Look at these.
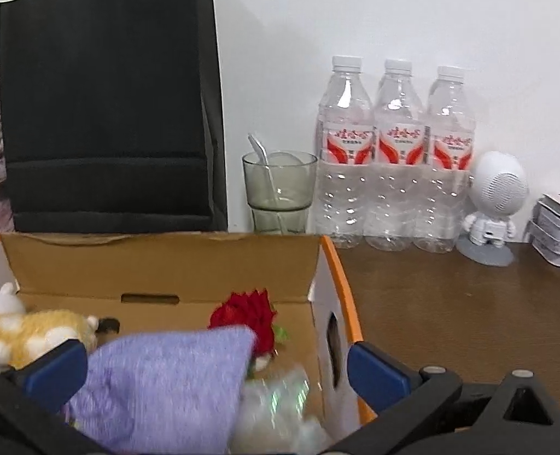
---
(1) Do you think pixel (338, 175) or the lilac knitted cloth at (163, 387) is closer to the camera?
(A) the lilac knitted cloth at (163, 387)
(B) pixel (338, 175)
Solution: A
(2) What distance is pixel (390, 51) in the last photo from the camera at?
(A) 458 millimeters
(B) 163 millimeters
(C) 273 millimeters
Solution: A
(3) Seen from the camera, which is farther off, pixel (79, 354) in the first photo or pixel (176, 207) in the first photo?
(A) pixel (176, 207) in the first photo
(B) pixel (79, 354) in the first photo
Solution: A
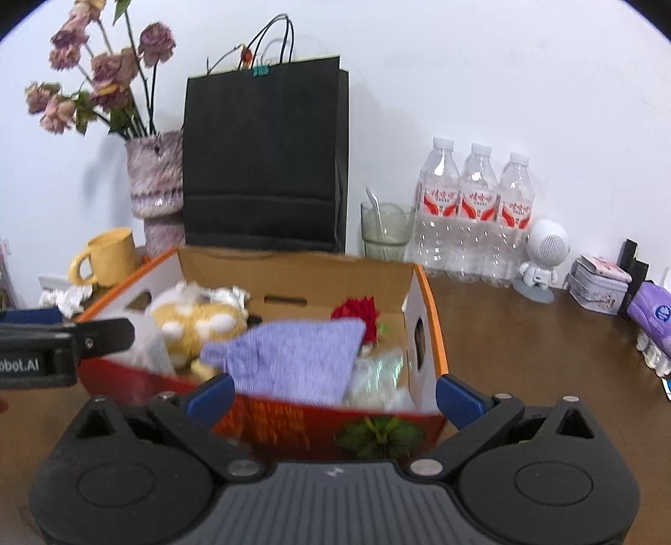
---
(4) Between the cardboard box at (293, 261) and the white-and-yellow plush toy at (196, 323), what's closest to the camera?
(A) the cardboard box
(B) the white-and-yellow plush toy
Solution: B
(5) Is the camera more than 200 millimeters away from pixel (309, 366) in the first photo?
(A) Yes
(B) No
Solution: A
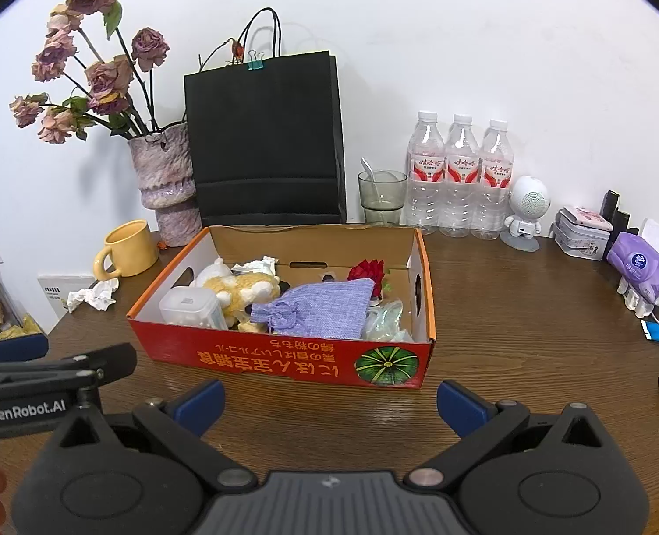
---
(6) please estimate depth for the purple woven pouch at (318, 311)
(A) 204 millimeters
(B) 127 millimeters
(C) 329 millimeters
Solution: C
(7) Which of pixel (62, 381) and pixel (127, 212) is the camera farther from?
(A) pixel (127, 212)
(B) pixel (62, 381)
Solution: A
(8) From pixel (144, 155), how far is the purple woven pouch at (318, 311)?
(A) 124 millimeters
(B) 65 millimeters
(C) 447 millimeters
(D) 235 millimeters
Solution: C
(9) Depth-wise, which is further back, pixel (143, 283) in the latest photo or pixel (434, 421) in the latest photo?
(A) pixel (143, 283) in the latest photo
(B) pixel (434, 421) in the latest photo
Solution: A
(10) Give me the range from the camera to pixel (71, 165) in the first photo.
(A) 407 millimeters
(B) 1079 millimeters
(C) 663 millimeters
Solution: A
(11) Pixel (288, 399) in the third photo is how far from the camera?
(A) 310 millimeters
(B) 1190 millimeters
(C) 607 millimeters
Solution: A
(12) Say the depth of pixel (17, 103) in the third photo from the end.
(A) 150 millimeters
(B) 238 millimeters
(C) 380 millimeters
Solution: C
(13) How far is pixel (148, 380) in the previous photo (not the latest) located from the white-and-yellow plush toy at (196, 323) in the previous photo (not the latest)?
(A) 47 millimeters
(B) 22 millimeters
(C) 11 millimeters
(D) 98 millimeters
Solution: D
